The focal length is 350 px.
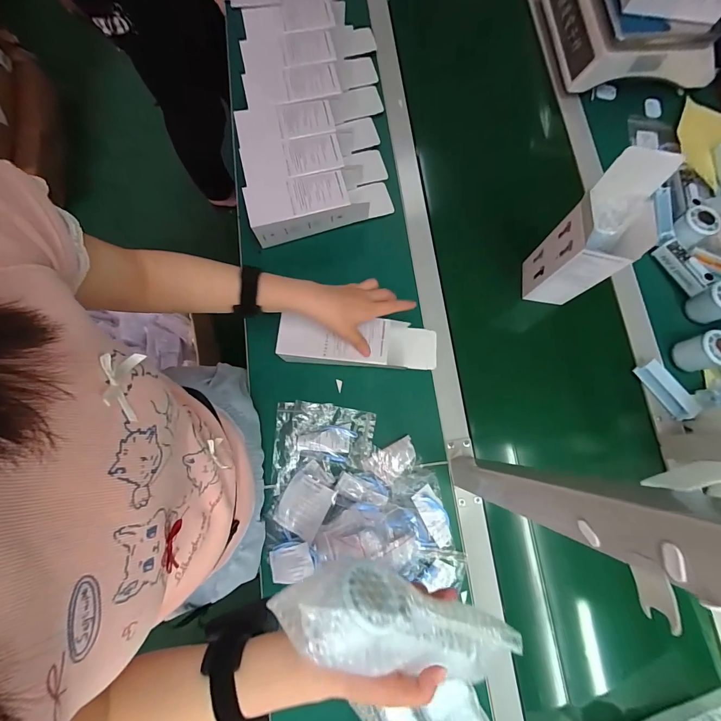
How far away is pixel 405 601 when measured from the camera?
11.39 inches

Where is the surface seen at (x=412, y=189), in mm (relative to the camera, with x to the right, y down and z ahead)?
(148, -483, 995)

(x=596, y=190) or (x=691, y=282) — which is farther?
(x=691, y=282)

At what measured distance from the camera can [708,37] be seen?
59.5 cm

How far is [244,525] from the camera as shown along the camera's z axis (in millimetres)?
420

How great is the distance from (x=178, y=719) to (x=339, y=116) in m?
0.833

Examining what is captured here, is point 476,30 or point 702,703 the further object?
point 476,30

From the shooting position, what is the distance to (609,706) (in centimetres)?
52.1

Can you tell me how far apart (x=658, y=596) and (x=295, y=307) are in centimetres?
39.9

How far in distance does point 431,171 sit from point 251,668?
1.180m

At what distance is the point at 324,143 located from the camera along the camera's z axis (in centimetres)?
59.1

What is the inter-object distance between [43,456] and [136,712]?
29.3cm

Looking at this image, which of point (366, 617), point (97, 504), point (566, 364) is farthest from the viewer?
point (566, 364)

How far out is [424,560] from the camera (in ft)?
1.612

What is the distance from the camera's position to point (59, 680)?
16.9 centimetres

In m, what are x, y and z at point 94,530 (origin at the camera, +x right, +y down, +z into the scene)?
(-0.149, 0.095, 0.197)

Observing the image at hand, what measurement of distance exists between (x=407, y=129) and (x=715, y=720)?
1.151 m

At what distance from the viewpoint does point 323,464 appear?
539mm

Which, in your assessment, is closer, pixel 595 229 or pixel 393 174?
pixel 595 229

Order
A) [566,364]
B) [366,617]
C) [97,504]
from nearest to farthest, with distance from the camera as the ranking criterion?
[97,504], [366,617], [566,364]

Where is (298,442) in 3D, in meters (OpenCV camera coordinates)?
(-0.094, 0.125, 0.535)

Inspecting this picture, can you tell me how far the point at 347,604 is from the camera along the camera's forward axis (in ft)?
0.867

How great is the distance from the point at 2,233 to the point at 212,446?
0.222 m
